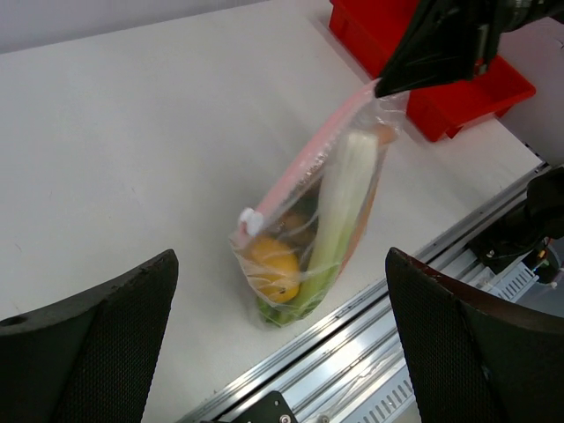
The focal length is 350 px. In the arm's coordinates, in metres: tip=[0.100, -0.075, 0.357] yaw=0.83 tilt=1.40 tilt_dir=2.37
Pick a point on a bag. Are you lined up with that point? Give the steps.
Bag: at (294, 242)
Where the gripper would land if lowered vertically: (237, 357)
Gap right in the picture ~ 0.047 m
Gap up in the picture ~ 0.100 m
Picture right, in the arm's axes = (cos(yaw), sin(yaw)) = (cos(0.83), sin(0.83)) = (0.675, 0.738)
Picture up, in the arm's axes = (-sin(yaw), cos(yaw)) = (-0.738, 0.675)
Move = gap right * picture right + gap up * picture up = 0.047 * (0.675, 0.738) + 0.100 * (-0.738, 0.675) = (-0.042, 0.102) m
New position = tip + move = (0.100, -0.075) + (-0.042, 0.102) = (0.058, 0.027) m
Distance to move = sqrt((-0.042)**2 + 0.102**2) = 0.110 m
Lined up (within 0.02 m)? 0.110 >= 0.02, so no
